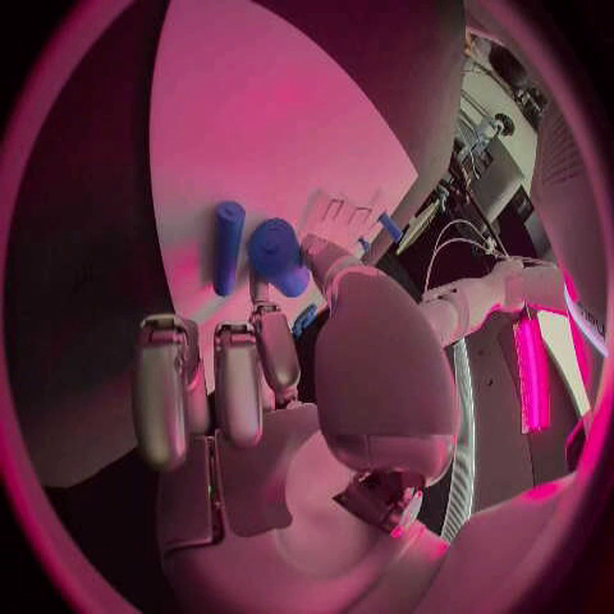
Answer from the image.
Depth check: which is nearer the camera, the spot at (x=280, y=129) or the spot at (x=285, y=178)?
the spot at (x=280, y=129)
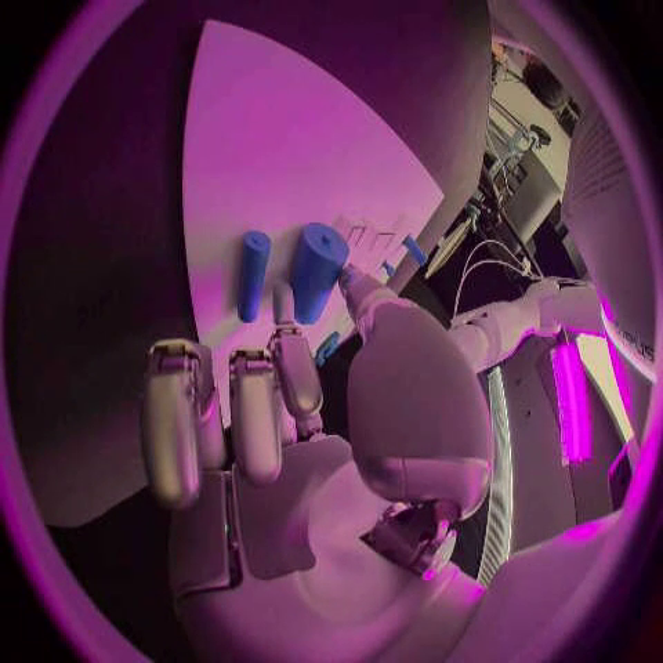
Depth check: which is nearer the camera, the spot at (x=239, y=171) or the thick blue cylinder at (x=318, y=267)?
the spot at (x=239, y=171)
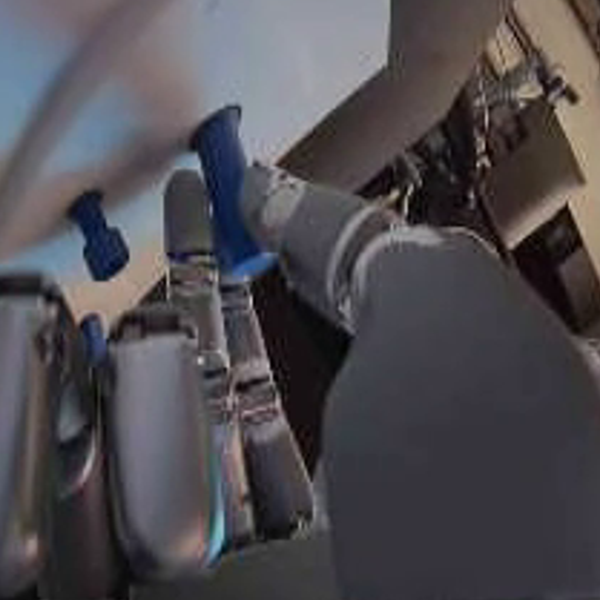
Depth check: which is nearer the camera, the spot at (x=4, y=208) or the spot at (x=81, y=219)?
the spot at (x=4, y=208)
